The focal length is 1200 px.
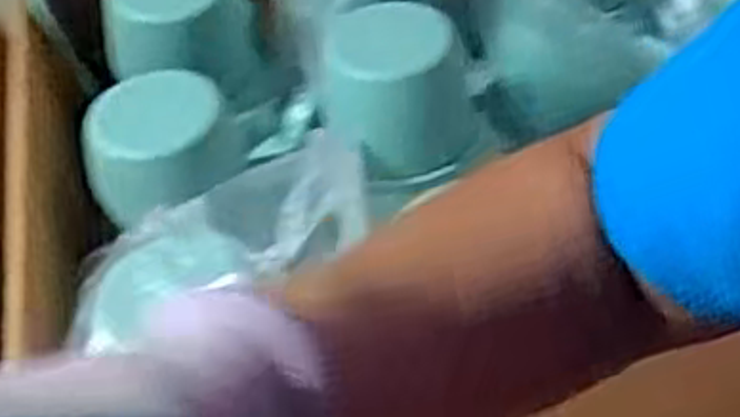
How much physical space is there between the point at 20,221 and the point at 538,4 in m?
0.421

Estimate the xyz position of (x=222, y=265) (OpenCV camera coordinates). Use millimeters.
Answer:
(-82, 32, 676)

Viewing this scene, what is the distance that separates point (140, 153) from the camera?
750mm

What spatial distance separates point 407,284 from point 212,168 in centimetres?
45.9

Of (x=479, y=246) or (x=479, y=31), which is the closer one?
(x=479, y=246)

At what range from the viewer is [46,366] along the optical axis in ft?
0.822

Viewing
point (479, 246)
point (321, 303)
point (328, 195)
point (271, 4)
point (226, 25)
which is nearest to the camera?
point (321, 303)

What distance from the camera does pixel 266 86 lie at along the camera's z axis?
92.8cm

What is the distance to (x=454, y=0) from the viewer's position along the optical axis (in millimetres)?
930

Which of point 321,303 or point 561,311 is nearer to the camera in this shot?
point 321,303

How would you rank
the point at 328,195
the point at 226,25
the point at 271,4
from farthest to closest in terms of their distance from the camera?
the point at 271,4 → the point at 226,25 → the point at 328,195

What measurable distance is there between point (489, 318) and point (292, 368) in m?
0.085

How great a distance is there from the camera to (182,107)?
2.475 ft

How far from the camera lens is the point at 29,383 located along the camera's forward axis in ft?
0.801

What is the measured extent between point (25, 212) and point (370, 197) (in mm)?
259

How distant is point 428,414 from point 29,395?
128mm

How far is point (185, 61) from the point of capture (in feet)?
2.940

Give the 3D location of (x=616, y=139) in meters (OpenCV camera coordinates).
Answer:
(0.076, -0.021, 0.365)

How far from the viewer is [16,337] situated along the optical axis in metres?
0.938

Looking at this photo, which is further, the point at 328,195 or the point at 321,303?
the point at 328,195

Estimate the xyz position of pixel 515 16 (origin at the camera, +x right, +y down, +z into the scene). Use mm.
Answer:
(113, -149, 922)

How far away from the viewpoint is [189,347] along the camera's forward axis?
26.1 cm
